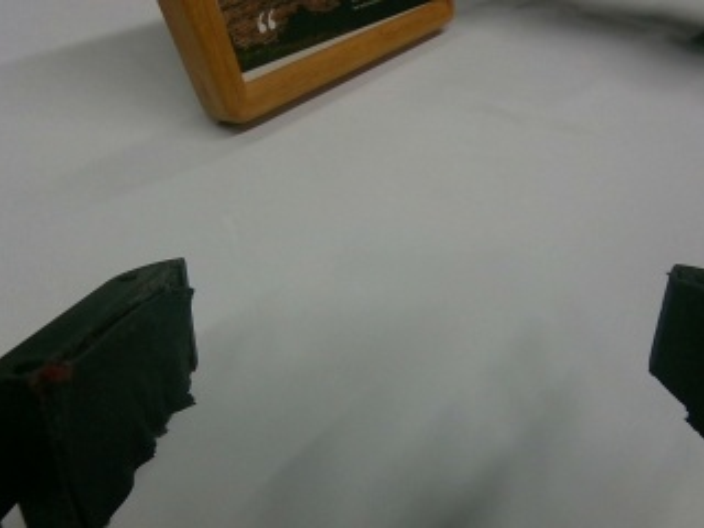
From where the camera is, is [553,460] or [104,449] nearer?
[104,449]

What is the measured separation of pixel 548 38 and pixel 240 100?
0.213 meters

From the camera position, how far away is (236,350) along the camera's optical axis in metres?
0.145

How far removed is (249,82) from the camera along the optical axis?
0.204 meters

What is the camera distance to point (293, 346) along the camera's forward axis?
0.147 m

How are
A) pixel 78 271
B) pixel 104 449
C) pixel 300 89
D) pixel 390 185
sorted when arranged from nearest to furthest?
pixel 104 449 → pixel 78 271 → pixel 390 185 → pixel 300 89

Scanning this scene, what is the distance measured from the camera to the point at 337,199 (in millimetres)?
190

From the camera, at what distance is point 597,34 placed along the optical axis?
1.020 feet

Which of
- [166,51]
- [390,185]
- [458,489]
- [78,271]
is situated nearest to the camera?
[458,489]

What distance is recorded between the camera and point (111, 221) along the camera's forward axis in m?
0.175

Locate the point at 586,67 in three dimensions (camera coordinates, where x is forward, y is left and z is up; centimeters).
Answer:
(27.9, -14.1, 11.9)

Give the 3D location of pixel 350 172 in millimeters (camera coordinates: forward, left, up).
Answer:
(201, 0, 38)

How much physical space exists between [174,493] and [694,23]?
17.25 inches

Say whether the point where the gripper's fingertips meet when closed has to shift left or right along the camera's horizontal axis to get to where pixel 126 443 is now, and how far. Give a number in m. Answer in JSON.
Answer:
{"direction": "left", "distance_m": 0.048}

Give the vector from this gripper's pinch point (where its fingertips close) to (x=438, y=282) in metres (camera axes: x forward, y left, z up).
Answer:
(0.053, -0.015, 0.001)

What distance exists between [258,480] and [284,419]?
0.017 metres

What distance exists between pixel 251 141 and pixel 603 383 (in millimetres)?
165

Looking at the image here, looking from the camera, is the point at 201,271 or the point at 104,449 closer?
the point at 104,449

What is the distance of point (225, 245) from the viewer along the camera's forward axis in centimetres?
17.1

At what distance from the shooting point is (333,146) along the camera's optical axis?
212 mm

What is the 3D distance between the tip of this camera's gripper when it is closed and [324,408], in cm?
4.6

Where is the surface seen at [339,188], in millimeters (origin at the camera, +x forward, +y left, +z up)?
(194, 5, 31)

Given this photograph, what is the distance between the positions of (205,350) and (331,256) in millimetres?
53

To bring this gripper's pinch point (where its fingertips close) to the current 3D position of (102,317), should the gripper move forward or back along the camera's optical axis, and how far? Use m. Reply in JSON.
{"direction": "back", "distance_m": 0.046}

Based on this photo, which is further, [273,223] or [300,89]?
[300,89]

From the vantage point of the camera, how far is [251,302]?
0.156 meters

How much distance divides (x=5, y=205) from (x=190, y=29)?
0.301ft
